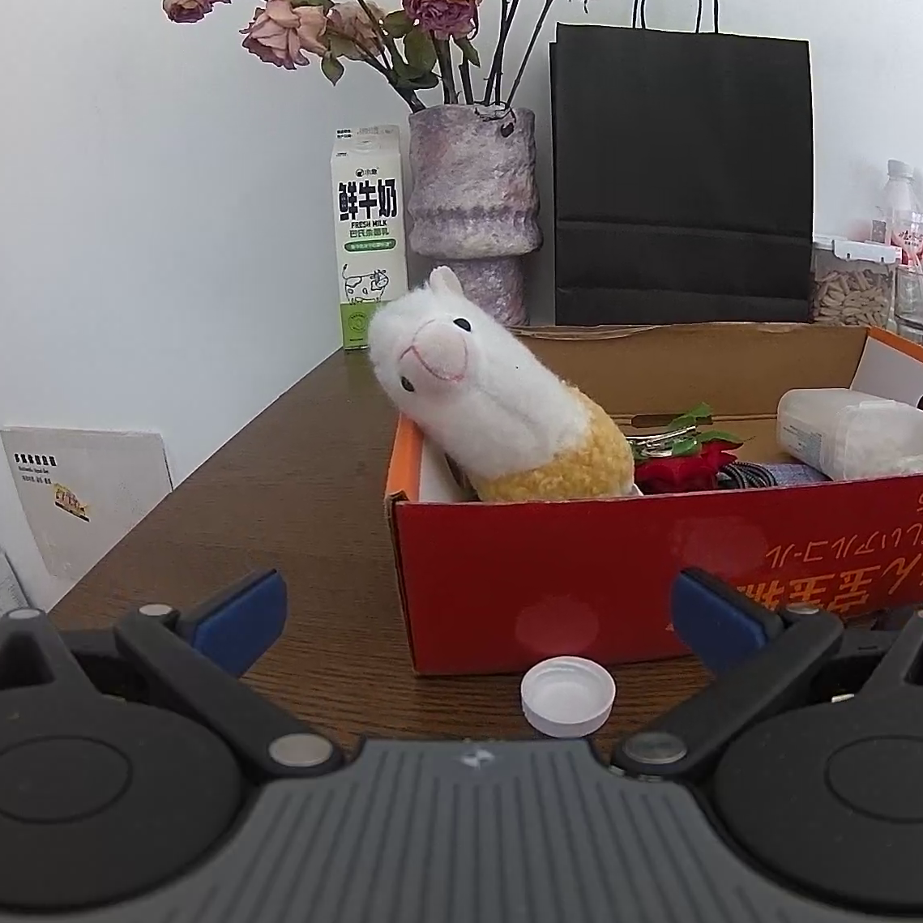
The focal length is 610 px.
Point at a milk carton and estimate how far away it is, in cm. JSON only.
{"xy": [365, 172], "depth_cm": 56.4}
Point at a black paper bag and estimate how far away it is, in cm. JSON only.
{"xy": [680, 135], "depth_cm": 50.2}
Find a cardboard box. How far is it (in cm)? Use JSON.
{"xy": [500, 585], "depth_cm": 18.1}
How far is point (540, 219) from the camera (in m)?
0.60
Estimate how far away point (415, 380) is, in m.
0.20
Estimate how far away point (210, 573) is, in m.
0.26
